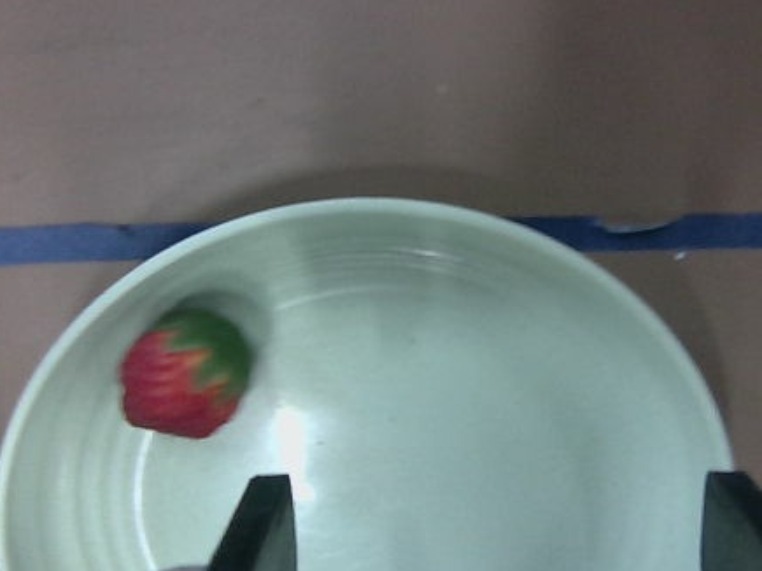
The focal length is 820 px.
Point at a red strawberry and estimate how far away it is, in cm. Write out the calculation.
Position in the image: (186, 372)
Opposite edges: (170, 434), (199, 309)
Span in the image = sqrt((199 - 170)^2 + (434 - 309)^2) = 128 px
Actual span ≈ 3.2 cm
Depth = focal length * actual span / span in the image = 820 * 3.2 / 128 = 20.5 cm
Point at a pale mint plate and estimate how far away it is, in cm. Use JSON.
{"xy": [493, 433], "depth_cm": 23.1}
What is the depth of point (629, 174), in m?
0.21
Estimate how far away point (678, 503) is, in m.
0.23
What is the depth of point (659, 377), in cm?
21.5
